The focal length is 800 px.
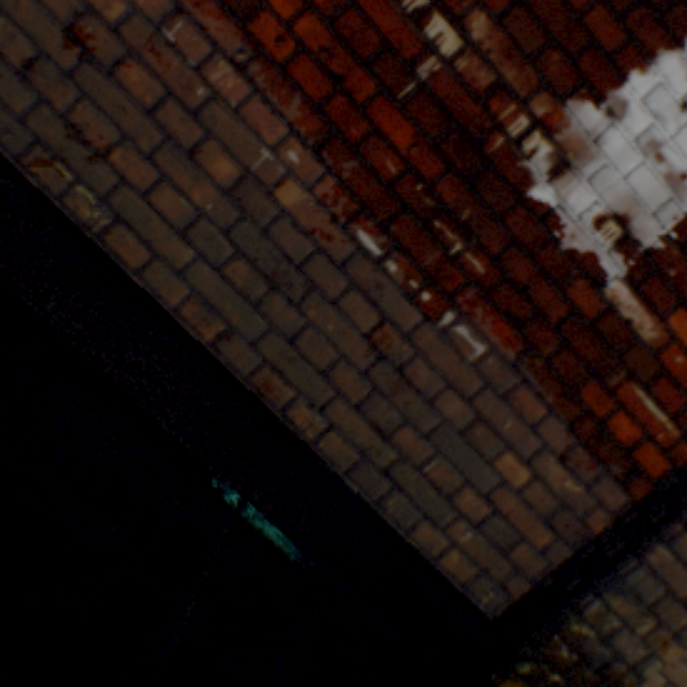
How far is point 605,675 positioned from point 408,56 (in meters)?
2.16

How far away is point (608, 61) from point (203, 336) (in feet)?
4.83

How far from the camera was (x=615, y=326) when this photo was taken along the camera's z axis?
262 centimetres

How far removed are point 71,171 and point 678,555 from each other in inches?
89.1

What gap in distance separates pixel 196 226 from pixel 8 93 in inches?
25.2

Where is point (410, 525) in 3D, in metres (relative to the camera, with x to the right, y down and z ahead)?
(0.22, 0.59, 2.83)

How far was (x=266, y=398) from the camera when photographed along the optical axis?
8.49 ft

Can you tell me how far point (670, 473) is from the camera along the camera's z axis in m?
2.86

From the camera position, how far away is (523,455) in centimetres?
277

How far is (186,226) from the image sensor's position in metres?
2.34

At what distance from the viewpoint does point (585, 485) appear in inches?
112

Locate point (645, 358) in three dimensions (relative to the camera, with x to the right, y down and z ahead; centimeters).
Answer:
(99, 3, 268)

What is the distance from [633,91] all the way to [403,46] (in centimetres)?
71

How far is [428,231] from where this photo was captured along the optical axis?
242cm

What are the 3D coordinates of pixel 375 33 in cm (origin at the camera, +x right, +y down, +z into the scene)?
(9, -89, 217)

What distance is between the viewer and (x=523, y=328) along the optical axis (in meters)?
2.59

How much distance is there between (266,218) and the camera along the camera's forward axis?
236 centimetres

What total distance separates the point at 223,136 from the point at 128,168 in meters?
0.29
